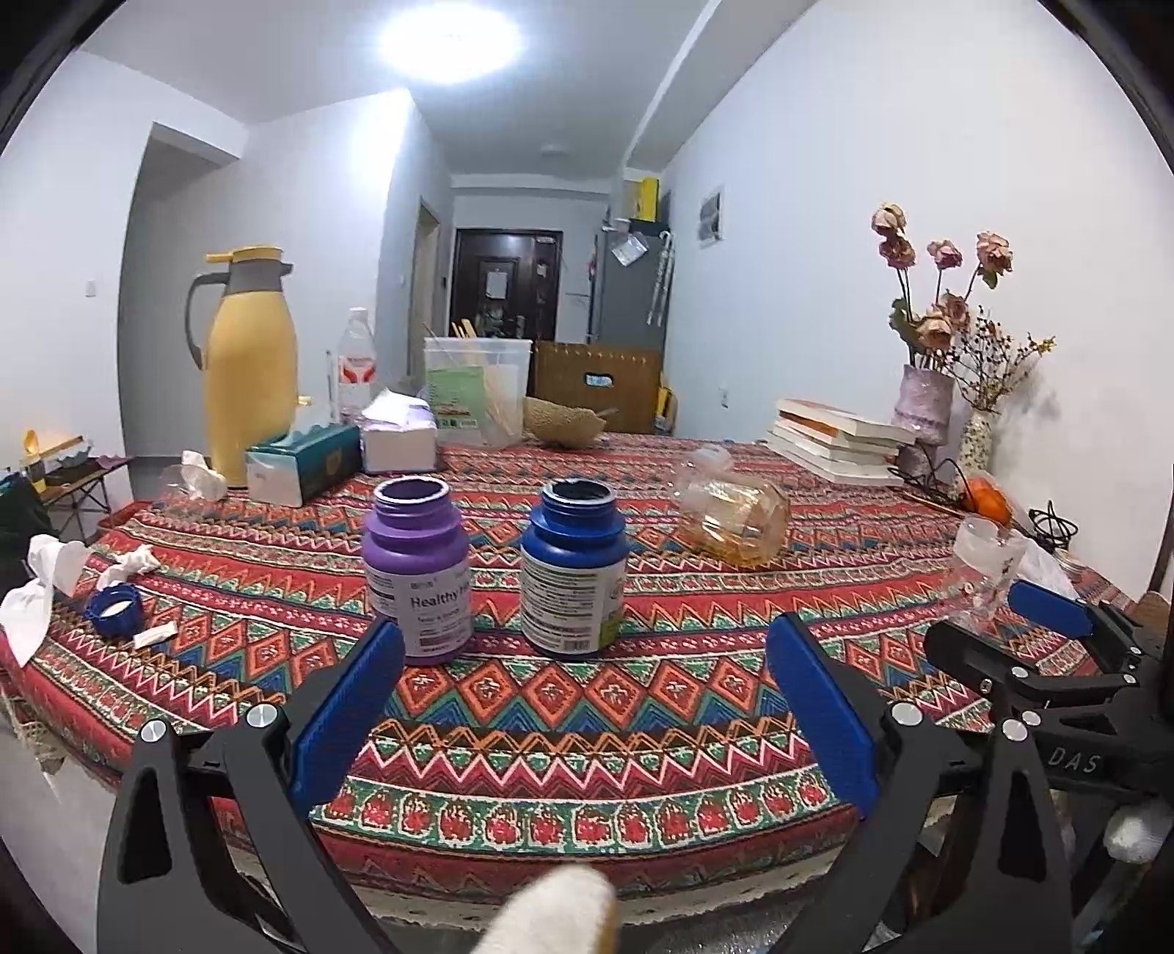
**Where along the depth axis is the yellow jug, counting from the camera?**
around 41.9 centimetres

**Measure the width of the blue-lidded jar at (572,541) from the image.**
around 5.8 centimetres

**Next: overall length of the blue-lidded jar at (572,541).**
around 10.6 centimetres

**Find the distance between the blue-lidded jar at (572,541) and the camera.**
around 24.0 centimetres

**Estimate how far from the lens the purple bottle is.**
around 21.4 centimetres

